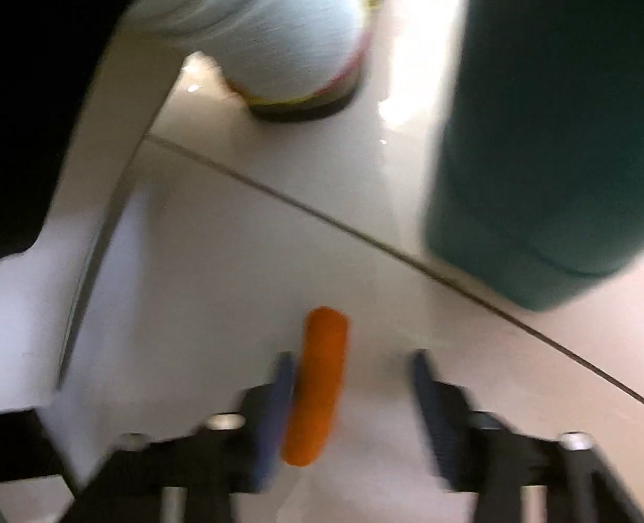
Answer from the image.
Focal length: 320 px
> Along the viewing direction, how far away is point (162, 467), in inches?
2.5
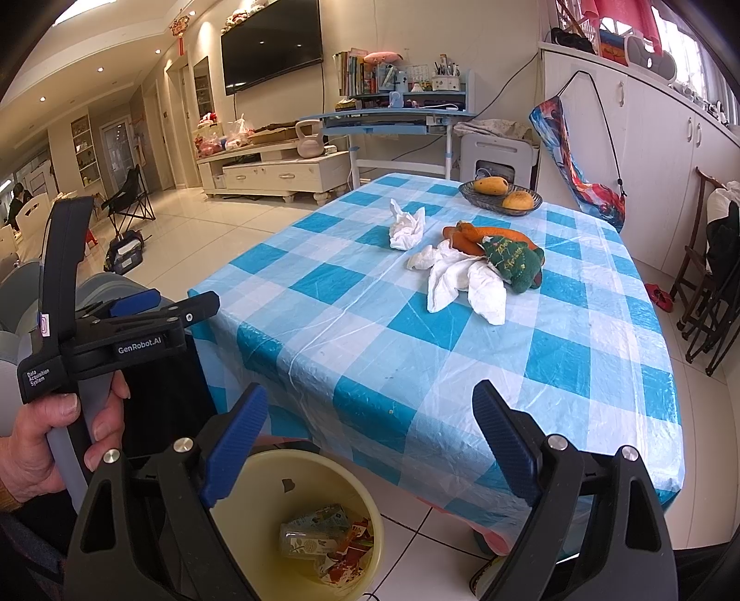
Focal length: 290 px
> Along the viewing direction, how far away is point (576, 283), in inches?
9.8
